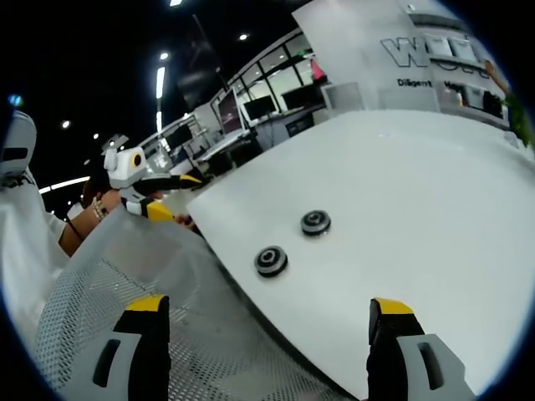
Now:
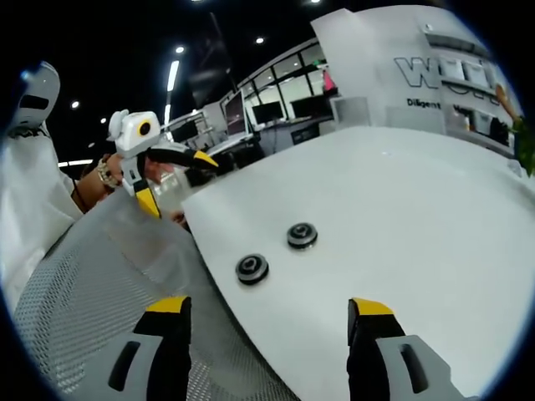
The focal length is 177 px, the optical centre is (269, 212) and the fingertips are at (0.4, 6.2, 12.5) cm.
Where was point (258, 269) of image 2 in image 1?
[277, 261]
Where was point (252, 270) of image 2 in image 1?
[271, 262]
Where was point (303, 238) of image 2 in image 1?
[317, 225]
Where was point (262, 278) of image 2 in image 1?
[282, 270]
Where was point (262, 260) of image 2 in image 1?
[280, 251]
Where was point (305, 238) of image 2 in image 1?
[319, 225]
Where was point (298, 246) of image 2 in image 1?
[312, 234]
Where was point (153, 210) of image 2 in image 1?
[165, 212]
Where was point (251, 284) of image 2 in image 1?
[271, 276]
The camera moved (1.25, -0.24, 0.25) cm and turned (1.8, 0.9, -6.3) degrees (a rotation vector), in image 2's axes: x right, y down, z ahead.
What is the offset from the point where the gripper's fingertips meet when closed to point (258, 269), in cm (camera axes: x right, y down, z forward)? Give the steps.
Match in image 1: (277, 261)
Lens distortion: small
Corrected for the turn = (277, 261) rotated by (-1.8, -0.9, 6.3) degrees = (269, 267)
Shift in x = 269 − 258 = 11 px
Pixels from centre = 269 − 269 = 0 px
Depth = (focal length × move right − pixels from centre × move ahead) ÷ shift = (177 × 1.25 − 0 × 0.25) ÷ 11 = (221.25 − 0) ÷ 11 = 221.25 ÷ 11 = 20.1 cm
Right of the camera ≈ -1.4 cm
Down from the camera ≈ 6.8 cm
Offset = (right, down, depth) − fingertips = (-1.4, 6.8, 20.1) − (0.4, 6.2, 12.5) = (-1.8, 0.6, 7.6) cm
Between the fingers? no
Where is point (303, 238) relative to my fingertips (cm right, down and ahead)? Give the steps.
Match in image 1: (317, 225)
Lens distortion: small
Corrected for the turn = (317, 225) rotated by (-1.8, -0.9, 6.3) degrees = (312, 236)
Shift in x = 312 − 303 = 9 px, too small to triangulate
Depth ≈ 22.9 cm
Right of the camera = (x − centre x) × depth ÷ focal length = (303 − 269) × 22.9 ÷ 177 = 4.4 cm
Down from the camera = (y − centre y) × depth ÷ focal length = (238 − 212) × 22.9 ÷ 177 = 3.4 cm
Offset = (right, down, depth) − fingertips = (4.4, 3.4, 22.9) − (0.4, 6.2, 12.5) = (4.0, -2.8, 10.4) cm
Between the fingers? no
